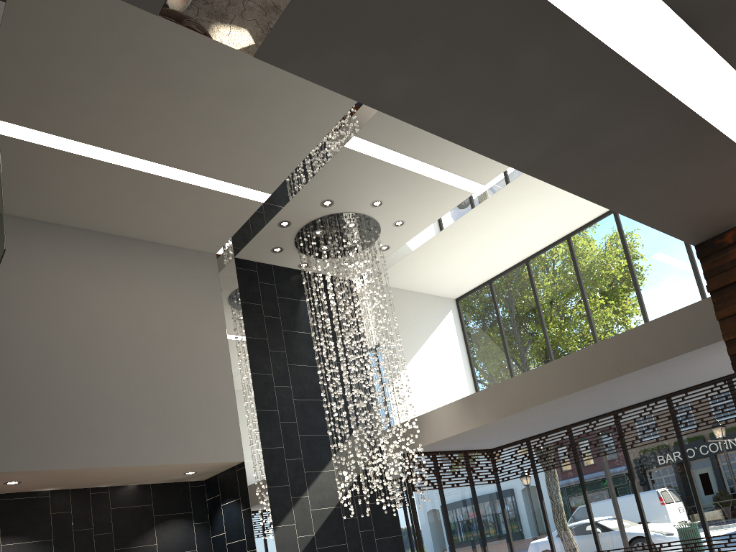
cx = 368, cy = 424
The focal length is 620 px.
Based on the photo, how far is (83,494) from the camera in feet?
27.3

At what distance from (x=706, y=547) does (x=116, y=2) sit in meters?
9.45

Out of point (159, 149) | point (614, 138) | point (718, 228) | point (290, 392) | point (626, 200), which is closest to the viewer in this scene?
point (614, 138)

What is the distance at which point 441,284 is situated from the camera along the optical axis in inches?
459

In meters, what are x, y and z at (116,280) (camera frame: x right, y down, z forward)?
(-3.26, -1.87, 8.05)

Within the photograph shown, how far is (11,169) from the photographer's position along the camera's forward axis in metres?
6.68

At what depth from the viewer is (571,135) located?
2590 millimetres

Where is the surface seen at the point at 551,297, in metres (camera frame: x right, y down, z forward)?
(3.21, -2.22, 10.83)

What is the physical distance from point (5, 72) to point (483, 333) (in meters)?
8.59

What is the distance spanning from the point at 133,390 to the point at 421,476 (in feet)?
15.8

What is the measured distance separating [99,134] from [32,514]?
4.64 meters

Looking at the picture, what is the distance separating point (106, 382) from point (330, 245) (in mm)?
3643

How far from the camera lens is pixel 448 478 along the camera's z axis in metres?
10.8

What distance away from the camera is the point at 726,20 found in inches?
83.1

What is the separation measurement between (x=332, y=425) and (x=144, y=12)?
5288mm

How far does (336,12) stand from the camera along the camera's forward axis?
1810mm

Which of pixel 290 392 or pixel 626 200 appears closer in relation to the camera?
pixel 626 200

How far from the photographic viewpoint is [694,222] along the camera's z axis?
11.9 feet

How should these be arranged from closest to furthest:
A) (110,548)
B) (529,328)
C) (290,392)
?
(110,548)
(290,392)
(529,328)

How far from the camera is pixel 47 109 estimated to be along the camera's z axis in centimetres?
597

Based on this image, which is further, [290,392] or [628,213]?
[290,392]

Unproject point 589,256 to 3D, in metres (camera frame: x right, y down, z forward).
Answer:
(3.67, -2.78, 10.27)
